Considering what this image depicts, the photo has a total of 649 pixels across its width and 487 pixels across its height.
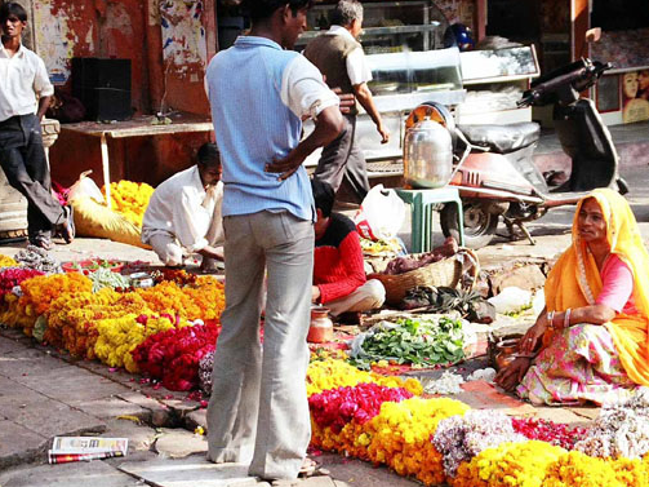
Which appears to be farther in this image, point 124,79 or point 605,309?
point 124,79

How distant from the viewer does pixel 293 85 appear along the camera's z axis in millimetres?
4371

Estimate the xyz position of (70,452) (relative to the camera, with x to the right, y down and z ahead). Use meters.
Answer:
(-1.14, 0.94, 4.99)

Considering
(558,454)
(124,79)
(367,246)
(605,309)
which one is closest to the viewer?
(558,454)

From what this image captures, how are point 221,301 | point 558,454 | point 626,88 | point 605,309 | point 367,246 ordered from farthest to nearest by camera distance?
point 626,88 > point 367,246 > point 221,301 > point 605,309 > point 558,454

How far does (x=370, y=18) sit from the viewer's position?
12.7 metres

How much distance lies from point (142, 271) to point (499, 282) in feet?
8.88

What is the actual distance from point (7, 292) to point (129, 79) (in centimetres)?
435

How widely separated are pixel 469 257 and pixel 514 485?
3738mm

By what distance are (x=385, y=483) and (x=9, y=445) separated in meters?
1.76

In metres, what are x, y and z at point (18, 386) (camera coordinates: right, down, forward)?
(-1.65, 0.77, 6.01)

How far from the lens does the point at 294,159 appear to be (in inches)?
174

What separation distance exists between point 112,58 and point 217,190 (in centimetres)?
381

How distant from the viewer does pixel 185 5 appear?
11.4m

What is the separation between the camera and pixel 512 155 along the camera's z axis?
32.8ft

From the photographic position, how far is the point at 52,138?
9883mm

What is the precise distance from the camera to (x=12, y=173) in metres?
9.21

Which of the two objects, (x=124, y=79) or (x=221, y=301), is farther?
(x=124, y=79)

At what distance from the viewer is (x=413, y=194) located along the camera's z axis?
8.67 meters

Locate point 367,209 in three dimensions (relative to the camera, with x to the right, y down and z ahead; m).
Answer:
(0.34, -0.27, 8.92)

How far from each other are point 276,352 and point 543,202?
5.43m

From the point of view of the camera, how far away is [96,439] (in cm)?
509

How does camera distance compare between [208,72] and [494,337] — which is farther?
[494,337]
